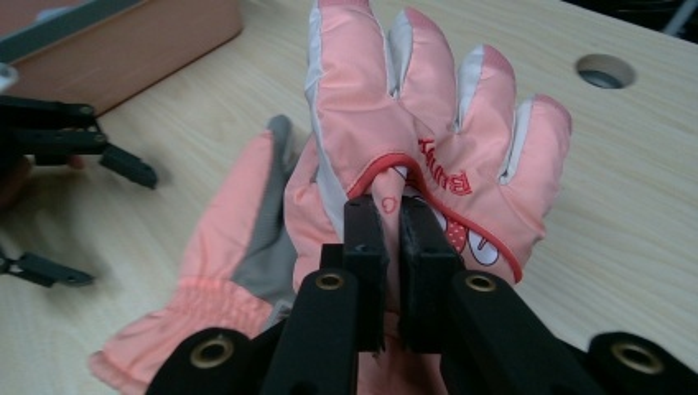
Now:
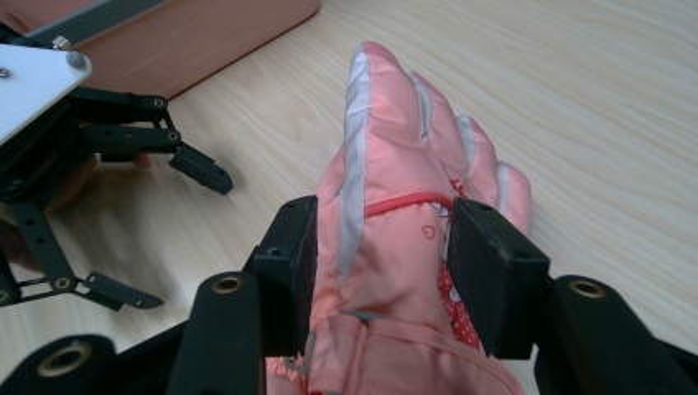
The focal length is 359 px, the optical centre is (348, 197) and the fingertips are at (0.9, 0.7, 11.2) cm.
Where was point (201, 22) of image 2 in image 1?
[129, 43]
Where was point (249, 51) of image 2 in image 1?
[178, 68]
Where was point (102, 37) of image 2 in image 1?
[33, 57]
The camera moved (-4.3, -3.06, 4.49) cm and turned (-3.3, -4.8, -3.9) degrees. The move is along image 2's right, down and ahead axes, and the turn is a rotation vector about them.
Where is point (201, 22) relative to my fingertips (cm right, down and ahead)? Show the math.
Same point in image 1: (129, 43)
Lens distortion: small
Without the rotation = (129, 43) rotated by (3.3, 4.8, 3.9) degrees = (174, 12)
Parallax in x = 174 - 201 = -27 px
Pixels from centre = 174 - 348 = -174 px
Depth = (focal length × move right - pixels from centre × move ahead) / parallax = (359 × (-4.3) - (-174) × 4.49) / (-27) = (-1543.7 - (-781.26)) / (-27) = -762.44 / (-27) = 28.2 cm
Right of the camera = (x - centre x) × depth / focal length = (201 - 348) × 28.2 / 359 = -11.5 cm
Down from the camera = (y - centre y) × depth / focal length = (22 - 197) × 28.2 / 359 = -13.7 cm
From the fingertips = (right, down, depth) - fingertips = (-11.5, -13.7, 28.2) - (0.9, 0.7, 11.2) = (-12.4, -14.4, 17.0) cm
Between the fingers? no
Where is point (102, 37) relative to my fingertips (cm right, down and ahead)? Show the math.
Same point in image 1: (33, 57)
Lens distortion: small
Without the rotation = (33, 57) rotated by (3.3, 4.8, 3.9) degrees = (86, 23)
Parallax in x = 86 - 102 = -16 px
Pixels from centre = 86 - 348 = -262 px
Depth = (focal length × move right - pixels from centre × move ahead) / parallax = (359 × (-4.3) - (-262) × 4.49) / (-16) = (-1543.7 - (-1176.38)) / (-16) = -367.32 / (-16) = 23.0 cm
Right of the camera ≈ -15.9 cm
Down from the camera ≈ -10.4 cm
From the fingertips = (right, down, depth) - fingertips = (-15.9, -10.4, 23.0) - (0.9, 0.7, 11.2) = (-16.8, -11.1, 11.8) cm
Between the fingers? no
